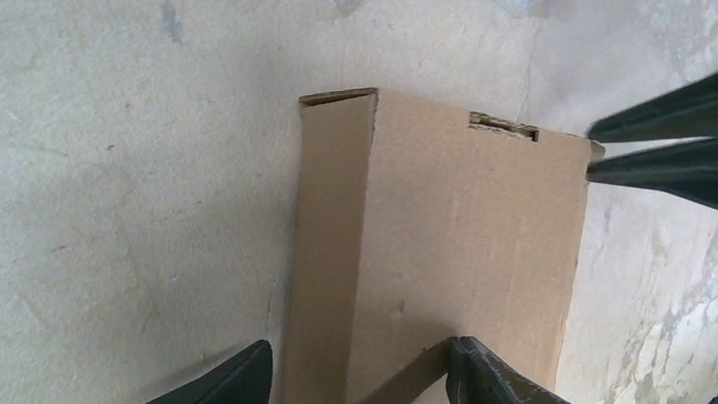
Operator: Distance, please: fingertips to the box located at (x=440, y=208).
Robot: 4.8 cm.
